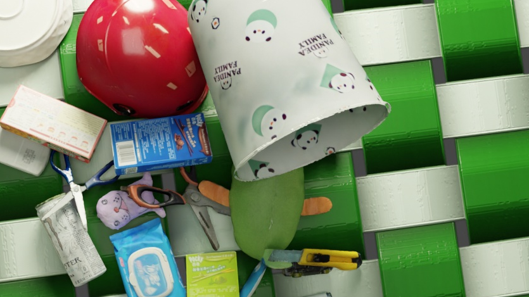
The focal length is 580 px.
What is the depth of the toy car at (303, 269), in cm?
98.0
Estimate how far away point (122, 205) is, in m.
0.942
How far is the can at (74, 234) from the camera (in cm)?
94.3
